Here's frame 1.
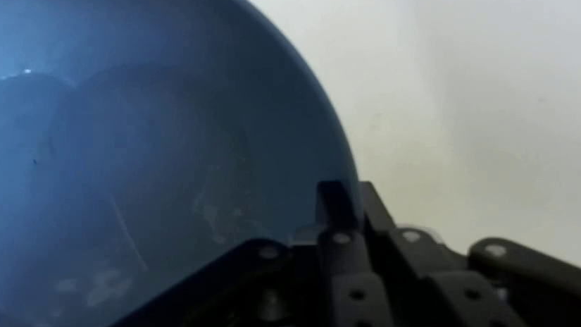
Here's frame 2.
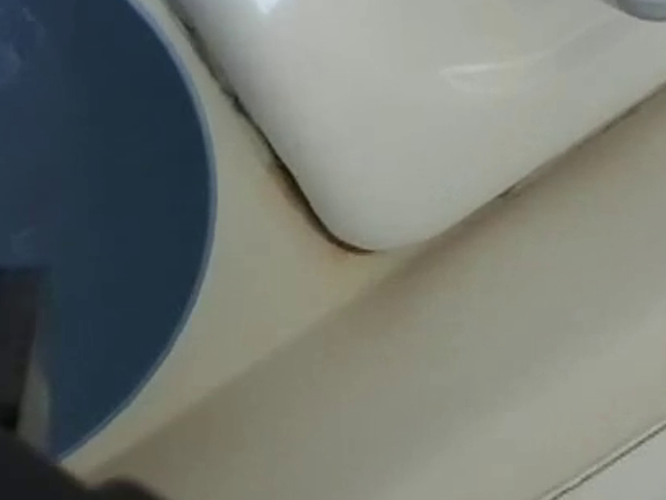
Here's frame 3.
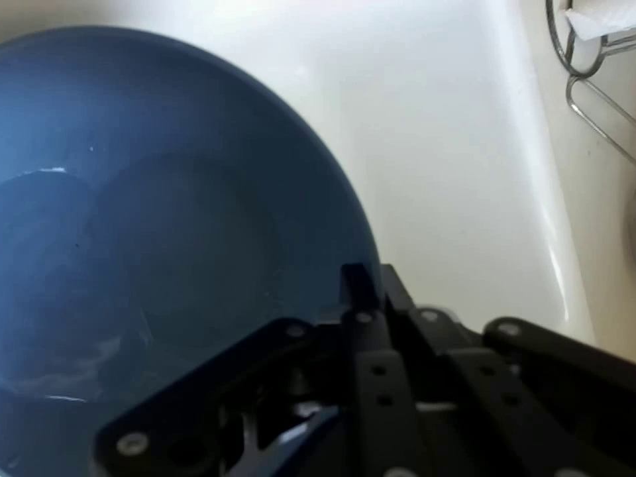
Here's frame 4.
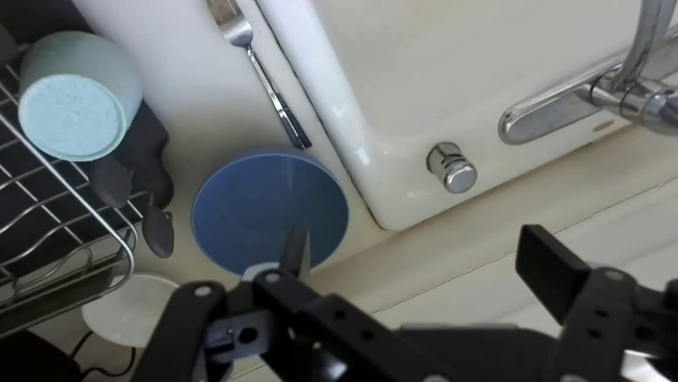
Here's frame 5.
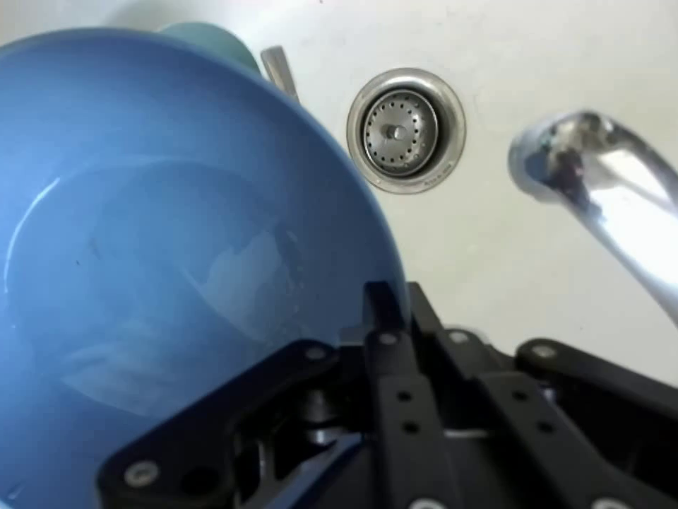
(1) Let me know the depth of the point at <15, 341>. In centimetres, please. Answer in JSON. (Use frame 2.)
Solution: {"answer_cm": 13.3}
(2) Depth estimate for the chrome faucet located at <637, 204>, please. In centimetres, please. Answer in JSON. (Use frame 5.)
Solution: {"answer_cm": 14.3}
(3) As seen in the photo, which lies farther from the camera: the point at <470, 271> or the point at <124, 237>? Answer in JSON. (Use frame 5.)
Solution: {"answer": "point at <470, 271>"}
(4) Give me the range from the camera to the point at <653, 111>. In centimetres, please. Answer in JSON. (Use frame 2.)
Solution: {"answer_cm": 41.6}
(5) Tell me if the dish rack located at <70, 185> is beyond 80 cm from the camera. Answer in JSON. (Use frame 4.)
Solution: {"answer": false}
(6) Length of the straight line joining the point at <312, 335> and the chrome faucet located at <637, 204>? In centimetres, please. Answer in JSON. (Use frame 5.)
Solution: {"answer_cm": 11.4}
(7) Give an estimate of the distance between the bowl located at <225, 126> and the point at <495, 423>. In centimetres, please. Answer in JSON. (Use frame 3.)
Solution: {"answer_cm": 13.5}
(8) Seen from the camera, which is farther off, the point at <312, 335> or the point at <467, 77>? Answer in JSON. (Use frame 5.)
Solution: {"answer": "point at <467, 77>"}
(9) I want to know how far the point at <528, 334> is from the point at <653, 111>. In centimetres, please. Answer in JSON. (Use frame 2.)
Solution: {"answer_cm": 8.8}
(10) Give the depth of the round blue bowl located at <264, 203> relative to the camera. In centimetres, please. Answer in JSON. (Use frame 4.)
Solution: {"answer_cm": 47.2}
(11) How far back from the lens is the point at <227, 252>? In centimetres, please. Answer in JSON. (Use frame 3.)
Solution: {"answer_cm": 20.4}
